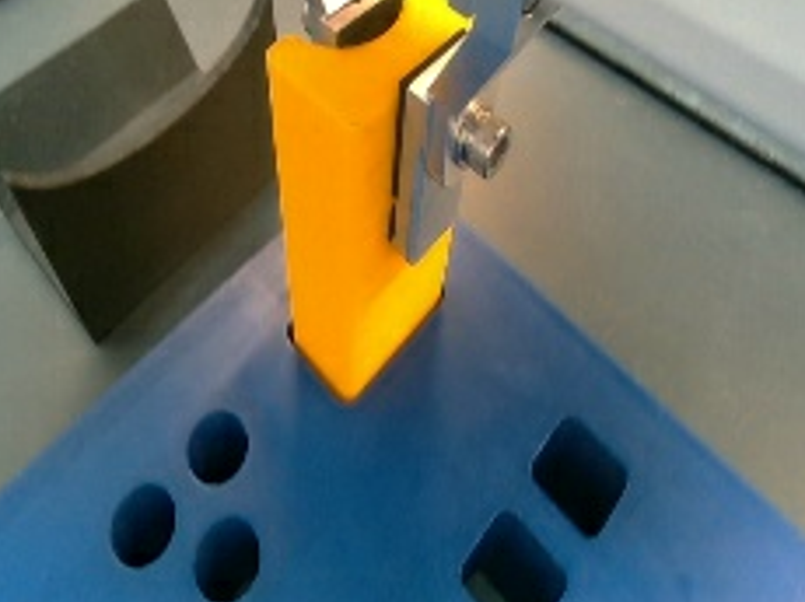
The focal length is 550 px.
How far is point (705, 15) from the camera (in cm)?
6.1
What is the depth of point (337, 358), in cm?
16.6
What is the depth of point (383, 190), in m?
0.131
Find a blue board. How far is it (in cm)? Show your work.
Position in the image: (509, 540)
Edge pixels: (8, 489), (747, 489)
Apparent size = 747 − 8 = 739 px
Physical size ≈ 21.9 cm
Distance from the camera = focal length × physical size / apparent size = 550 × 21.9 / 739 = 16.3 cm
